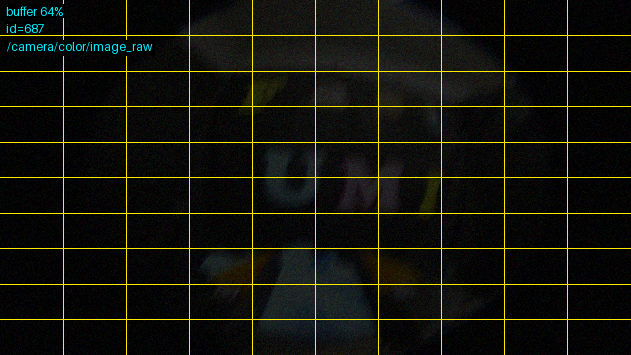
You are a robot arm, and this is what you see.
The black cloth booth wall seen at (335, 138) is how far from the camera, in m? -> 0.857
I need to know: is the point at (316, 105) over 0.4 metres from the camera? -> yes
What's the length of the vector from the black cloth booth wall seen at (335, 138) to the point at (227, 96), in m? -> 0.854
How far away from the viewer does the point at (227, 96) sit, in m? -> 0.835
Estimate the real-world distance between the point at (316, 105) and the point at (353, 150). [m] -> 0.395
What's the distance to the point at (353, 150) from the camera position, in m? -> 0.853
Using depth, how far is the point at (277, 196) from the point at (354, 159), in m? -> 0.476
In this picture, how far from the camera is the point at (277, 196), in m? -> 0.815
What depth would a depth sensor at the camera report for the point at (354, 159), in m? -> 0.848
